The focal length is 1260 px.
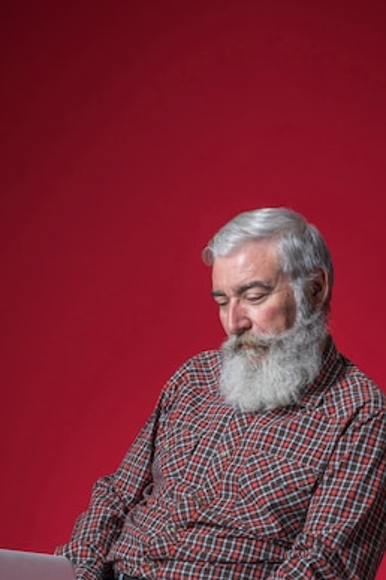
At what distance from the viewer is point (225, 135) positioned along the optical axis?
161 inches

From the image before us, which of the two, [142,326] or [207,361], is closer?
[207,361]

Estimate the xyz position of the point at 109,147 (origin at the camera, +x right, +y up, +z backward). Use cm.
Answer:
(-27, 47, -412)

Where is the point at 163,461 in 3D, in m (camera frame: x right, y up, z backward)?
(-0.06, -0.35, -2.58)

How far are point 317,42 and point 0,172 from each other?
1.12 meters

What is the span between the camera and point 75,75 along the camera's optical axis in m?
4.14

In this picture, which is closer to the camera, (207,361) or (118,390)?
(207,361)

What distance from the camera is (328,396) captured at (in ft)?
7.98

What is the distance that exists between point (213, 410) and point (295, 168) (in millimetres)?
1645

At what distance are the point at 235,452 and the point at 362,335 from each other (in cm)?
161

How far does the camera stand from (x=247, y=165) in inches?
161

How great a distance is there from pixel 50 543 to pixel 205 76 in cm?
159

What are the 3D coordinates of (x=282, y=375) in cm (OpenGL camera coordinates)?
(17, -17, -246)

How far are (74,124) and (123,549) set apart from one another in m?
1.96

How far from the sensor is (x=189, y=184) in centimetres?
409

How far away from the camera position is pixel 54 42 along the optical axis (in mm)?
4137

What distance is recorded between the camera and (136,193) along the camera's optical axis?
4.09 metres

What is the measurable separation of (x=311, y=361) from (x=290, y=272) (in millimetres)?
183

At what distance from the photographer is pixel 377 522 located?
228 cm

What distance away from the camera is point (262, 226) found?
8.28 feet
